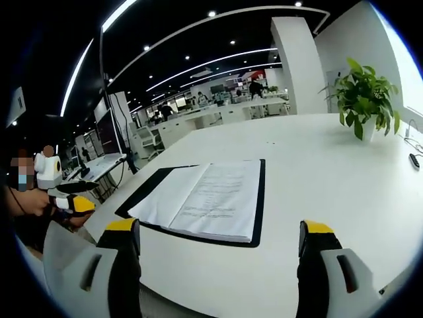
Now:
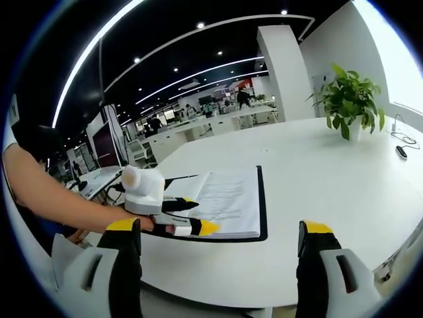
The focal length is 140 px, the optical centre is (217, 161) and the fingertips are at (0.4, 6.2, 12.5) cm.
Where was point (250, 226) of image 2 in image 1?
[243, 229]
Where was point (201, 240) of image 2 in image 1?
[191, 238]
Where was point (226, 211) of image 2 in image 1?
[219, 208]
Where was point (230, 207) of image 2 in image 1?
[225, 204]
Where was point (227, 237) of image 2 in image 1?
[216, 238]
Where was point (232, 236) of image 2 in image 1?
[221, 238]
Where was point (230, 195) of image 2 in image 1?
[227, 191]
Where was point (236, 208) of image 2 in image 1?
[231, 206]
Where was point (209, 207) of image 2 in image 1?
[203, 202]
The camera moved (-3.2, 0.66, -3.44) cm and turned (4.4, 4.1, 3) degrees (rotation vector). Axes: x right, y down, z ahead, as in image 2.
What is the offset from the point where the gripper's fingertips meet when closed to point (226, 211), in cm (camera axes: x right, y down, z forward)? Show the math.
Match in image 1: (219, 208)
Lens distortion: small
With the camera's turn undone = (219, 208) rotated by (-4.4, -4.1, -3) degrees = (212, 220)
Parallax in x = 212 - 226 = -14 px
Pixels from centre = 212 - 217 = -5 px
Depth = (focal length × move right - pixels from centre × move ahead) / parallax = (140 × (-3.2) - (-5) × (-3.44)) / (-14) = (-448 - 17.2) / (-14) = -465.2 / (-14) = 33.2 cm
Right of the camera ≈ 2.3 cm
Down from the camera ≈ 12.4 cm
Offset = (right, down, depth) - fingertips = (2.3, 12.4, 33.2) - (0.4, 6.2, 12.5) = (1.9, 6.2, 20.7) cm
Between the fingers? no
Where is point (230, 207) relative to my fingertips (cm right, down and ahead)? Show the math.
Match in image 1: (225, 204)
Lens distortion: too large to triangulate
Estimated depth ≈ 33.4 cm
Right of the camera ≈ 3.5 cm
Down from the camera ≈ 11.4 cm
Offset = (right, down, depth) - fingertips = (3.5, 11.4, 33.4) - (0.4, 6.2, 12.5) = (3.1, 5.2, 20.9) cm
Between the fingers? no
